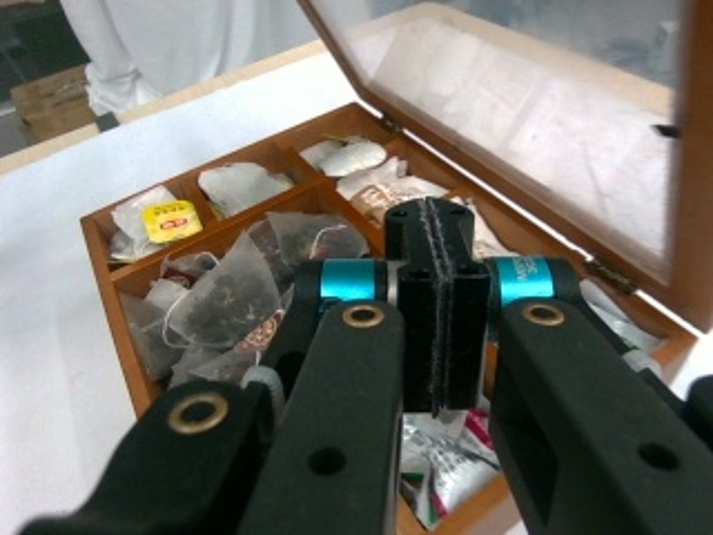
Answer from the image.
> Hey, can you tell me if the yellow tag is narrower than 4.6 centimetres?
yes
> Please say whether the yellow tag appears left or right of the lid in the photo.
left
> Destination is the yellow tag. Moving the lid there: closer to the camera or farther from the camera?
farther
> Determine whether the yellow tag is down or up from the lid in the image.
down
